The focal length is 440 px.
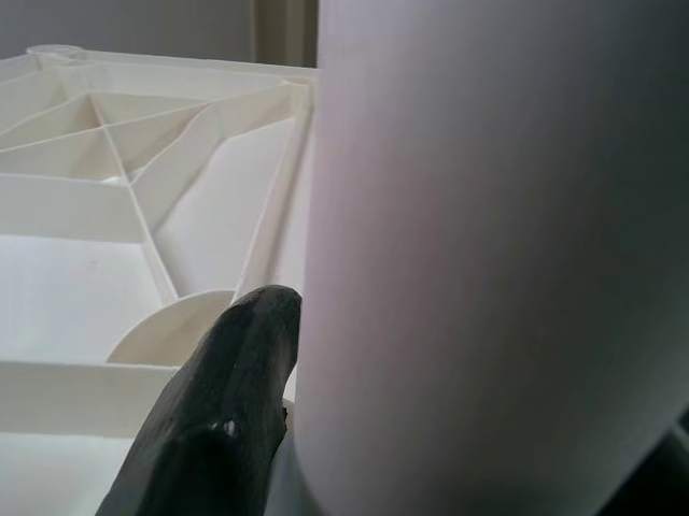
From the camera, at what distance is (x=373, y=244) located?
0.054 meters

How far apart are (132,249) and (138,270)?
1.8 centimetres

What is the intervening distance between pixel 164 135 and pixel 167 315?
199mm

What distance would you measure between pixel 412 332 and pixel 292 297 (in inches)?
1.37

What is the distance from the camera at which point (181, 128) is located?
12.17 inches

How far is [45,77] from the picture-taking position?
38.7 cm

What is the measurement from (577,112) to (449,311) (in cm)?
2.6

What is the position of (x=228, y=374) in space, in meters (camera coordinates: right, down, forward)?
(-0.017, 0.018, 0.063)

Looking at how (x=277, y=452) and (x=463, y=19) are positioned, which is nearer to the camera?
(x=463, y=19)

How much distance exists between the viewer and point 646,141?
0.144ft

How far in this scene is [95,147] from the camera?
281 millimetres

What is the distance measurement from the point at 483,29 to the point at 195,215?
230mm

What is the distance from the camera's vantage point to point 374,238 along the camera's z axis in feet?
0.176

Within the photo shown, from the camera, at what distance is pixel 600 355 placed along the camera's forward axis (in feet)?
0.181

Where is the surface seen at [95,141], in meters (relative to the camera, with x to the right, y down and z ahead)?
(-0.165, -0.073, 0.283)

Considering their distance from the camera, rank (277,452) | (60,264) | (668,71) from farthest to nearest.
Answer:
(60,264) > (277,452) > (668,71)

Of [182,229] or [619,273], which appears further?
[182,229]

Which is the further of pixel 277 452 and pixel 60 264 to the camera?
pixel 60 264

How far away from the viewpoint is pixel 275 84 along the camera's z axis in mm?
388

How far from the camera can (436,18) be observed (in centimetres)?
4.5

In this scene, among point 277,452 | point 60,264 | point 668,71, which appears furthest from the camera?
point 60,264

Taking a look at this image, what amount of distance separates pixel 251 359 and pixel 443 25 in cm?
5.2

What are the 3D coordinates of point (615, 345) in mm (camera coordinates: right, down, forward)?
(35, 12, 55)
